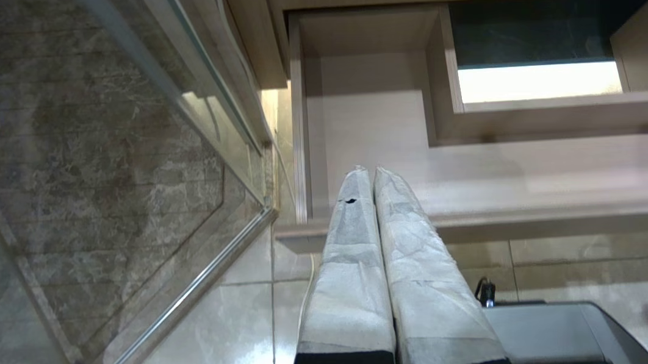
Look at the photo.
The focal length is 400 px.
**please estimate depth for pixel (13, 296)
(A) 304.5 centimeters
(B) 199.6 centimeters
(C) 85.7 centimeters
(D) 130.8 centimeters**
(C) 85.7 centimeters

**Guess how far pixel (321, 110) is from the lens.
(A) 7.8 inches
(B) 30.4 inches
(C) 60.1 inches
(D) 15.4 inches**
(B) 30.4 inches

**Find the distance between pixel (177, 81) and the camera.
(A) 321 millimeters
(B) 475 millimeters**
(B) 475 millimeters

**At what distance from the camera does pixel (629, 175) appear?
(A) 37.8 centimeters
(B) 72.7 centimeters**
(B) 72.7 centimeters

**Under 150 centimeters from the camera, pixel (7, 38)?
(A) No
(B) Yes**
(B) Yes

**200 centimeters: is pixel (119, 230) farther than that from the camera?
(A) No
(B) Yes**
(A) No

